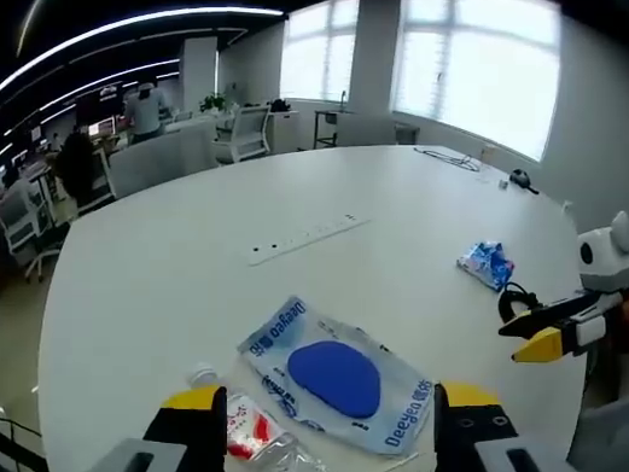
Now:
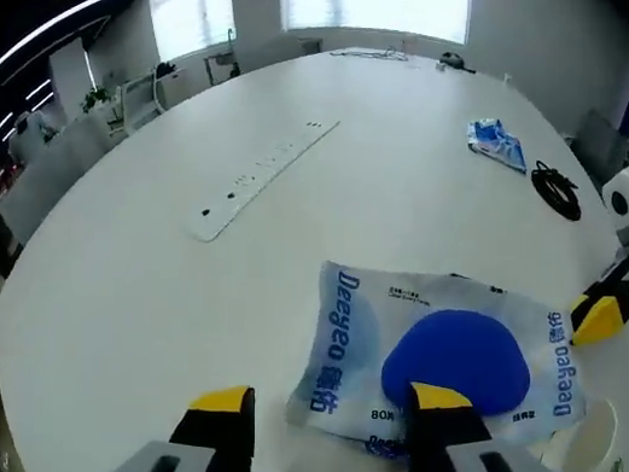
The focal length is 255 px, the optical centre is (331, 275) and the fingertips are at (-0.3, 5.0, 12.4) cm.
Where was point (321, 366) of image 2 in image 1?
[263, 335]
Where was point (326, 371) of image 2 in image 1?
[265, 338]
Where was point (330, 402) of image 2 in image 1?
[259, 352]
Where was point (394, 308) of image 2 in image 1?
[316, 331]
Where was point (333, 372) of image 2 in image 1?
[268, 340]
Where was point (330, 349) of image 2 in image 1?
[272, 329]
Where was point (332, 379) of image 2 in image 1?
[266, 343]
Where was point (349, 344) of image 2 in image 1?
[283, 333]
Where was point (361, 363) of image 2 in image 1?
[284, 345]
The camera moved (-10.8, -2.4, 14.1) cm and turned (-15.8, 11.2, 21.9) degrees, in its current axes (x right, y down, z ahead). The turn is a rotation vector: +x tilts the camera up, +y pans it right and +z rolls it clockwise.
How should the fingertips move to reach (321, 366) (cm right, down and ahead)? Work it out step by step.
Same point in image 1: (263, 335)
Lens distortion: small
Corrected for the turn = (263, 335) rotated by (15.8, -11.2, -21.9) degrees = (226, 298)
Shift in x = 226 - 321 = -95 px
Pixels from centre = 226 - 331 = -105 px
Depth = (focal length * move right - pixels from centre * move ahead) / shift = (255 * (-10.8) - (-105) * 14.1) / (-95) = (-2754 - (-1480.5)) / (-95) = -1273.5 / (-95) = 13.4 cm
Right of the camera ~ -0.5 cm
Down from the camera ~ 5.0 cm
From the fingertips = (right, down, depth) - fingertips = (-0.5, 5.0, 13.4) - (-0.3, 5.0, 12.4) = (-0.2, 0.0, 1.0) cm
Is that point where the fingertips would close? maybe
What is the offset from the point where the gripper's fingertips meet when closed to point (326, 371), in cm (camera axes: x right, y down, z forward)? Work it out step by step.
Same point in image 1: (265, 338)
Lens distortion: small
Corrected for the turn = (265, 338) rotated by (15.8, -11.2, -21.9) degrees = (230, 299)
Shift in x = 230 - 326 = -96 px
Pixels from centre = 230 - 331 = -101 px
Depth = (focal length * move right - pixels from centre * move ahead) / shift = (255 * (-10.8) - (-101) * 14.1) / (-96) = (-2754 - (-1424.1)) / (-96) = -1329.9 / (-96) = 13.9 cm
Right of the camera ~ -0.3 cm
Down from the camera ~ 5.5 cm
From the fingertips = (right, down, depth) - fingertips = (-0.3, 5.5, 13.9) - (-0.3, 5.0, 12.4) = (0.0, 0.5, 1.5) cm
Is that point where the fingertips would close? maybe
